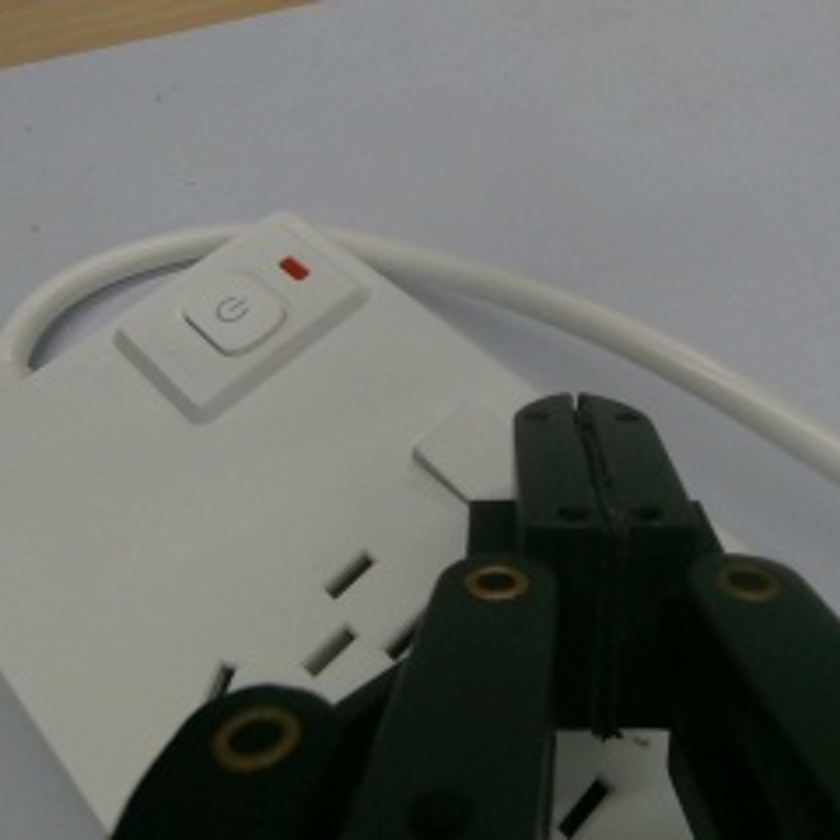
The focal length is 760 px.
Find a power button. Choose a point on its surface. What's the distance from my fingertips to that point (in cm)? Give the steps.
Where the fingertips would meet: at (558, 470), depth ≈ 11.4 cm
Power button: at (232, 309), depth ≈ 13.4 cm
Ahead = object depth − fingertip depth = 13.4 − 11.4 = 2.0 cm
Right of the fingertips ≈ -5.6 cm
Down from the fingertips ≈ -2.7 cm
Total distance = √(ahead² + right² + down²) = √(2.0² + (-5.6)² + (-2.7)²) = 6.5 cm
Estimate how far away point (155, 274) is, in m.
0.18
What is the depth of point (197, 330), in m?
0.13
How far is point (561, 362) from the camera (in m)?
0.16
